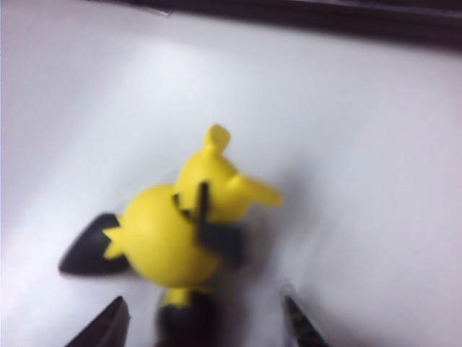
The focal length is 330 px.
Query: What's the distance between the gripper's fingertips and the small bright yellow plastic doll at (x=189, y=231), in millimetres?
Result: 22
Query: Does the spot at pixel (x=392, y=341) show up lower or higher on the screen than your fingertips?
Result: lower
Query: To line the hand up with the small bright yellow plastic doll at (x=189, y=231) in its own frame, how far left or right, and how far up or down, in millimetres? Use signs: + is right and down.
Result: (-4, -21)
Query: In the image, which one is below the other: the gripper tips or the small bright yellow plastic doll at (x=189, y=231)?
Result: the gripper tips
